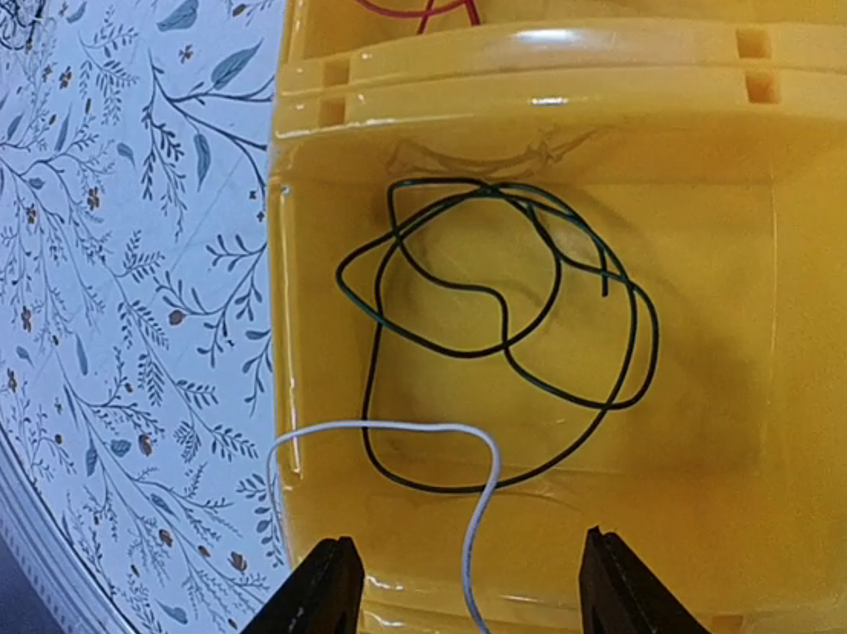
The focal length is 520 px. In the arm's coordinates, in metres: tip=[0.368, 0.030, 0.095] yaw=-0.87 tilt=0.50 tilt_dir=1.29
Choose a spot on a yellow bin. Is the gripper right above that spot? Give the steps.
Yellow bin: at (745, 173)
Going straight down, the gripper lands at: (535, 437)
Offset right in the picture ≈ 0.067 m
Offset up in the picture ≈ 0.084 m
Picture right, in the arm's axes = (cos(yaw), sin(yaw)) = (cos(-0.87), sin(-0.87)) = (0.645, -0.764)
Picture up, in the arm's axes = (-sin(yaw), cos(yaw)) = (0.764, 0.645)
Move = offset right × picture right + offset up × picture up = 0.067 × (0.645, -0.764) + 0.084 × (0.764, 0.645) = (0.107, 0.003) m
Target = tip + move = (0.368, 0.030) + (0.107, 0.003) = (0.475, 0.033) m
Length of the move = √(0.107² + 0.003²) = 0.107 m
Lined up (within 0.02 m)? 0.107 ≥ 0.02, so no
